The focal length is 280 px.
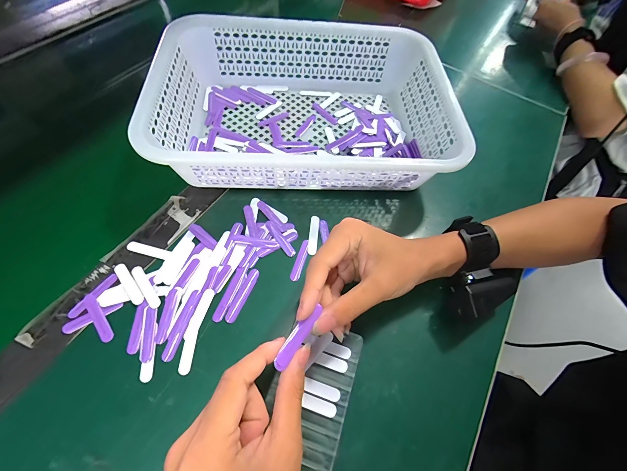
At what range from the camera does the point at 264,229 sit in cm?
32.9

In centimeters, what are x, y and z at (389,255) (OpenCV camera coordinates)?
(6.3, 1.6, 23.6)

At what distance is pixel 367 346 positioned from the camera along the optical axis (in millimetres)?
278

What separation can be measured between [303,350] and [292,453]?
5.9cm

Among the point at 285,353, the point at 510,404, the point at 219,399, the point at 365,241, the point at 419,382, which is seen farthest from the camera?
the point at 510,404

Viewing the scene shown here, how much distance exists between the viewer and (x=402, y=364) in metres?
0.273

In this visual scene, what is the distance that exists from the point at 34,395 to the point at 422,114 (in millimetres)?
513

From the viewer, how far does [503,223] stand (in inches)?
11.59

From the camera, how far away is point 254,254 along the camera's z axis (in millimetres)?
313

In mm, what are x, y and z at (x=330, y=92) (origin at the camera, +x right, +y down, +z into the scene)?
(28, -230, 458)

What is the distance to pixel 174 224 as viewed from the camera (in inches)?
12.76

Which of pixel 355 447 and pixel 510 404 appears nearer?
pixel 355 447

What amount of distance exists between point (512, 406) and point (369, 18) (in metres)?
0.792

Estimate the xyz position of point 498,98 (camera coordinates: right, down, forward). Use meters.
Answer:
(0.336, -0.249, 0.518)

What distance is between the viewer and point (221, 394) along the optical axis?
165 mm

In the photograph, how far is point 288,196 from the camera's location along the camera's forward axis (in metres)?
0.358

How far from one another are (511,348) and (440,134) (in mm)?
375

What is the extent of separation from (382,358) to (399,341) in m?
0.024

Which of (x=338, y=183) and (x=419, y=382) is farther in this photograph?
(x=338, y=183)

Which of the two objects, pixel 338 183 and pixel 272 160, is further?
pixel 338 183

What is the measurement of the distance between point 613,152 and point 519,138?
363mm

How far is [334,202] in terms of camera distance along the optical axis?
35.9 cm

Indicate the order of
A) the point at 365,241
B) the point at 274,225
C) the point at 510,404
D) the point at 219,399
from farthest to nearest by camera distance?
the point at 510,404, the point at 274,225, the point at 365,241, the point at 219,399
